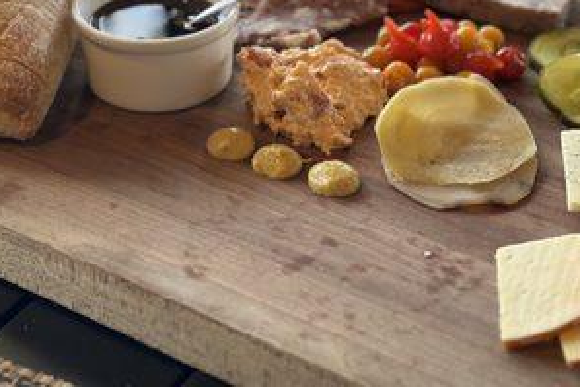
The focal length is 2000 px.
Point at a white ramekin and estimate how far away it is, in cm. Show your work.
Pixel: (156, 57)
Edge pixels: (76, 26), (230, 61)
Apparent span = √((230 - 76)² + (61 - 26)²) = 158 px
Real span ≈ 7.5 cm
Distance = focal length × real span / apparent span = 2000 × 7.5 / 158 = 94.9 cm
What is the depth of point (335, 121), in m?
0.94
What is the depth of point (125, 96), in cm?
96.0
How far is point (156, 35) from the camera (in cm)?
97.0
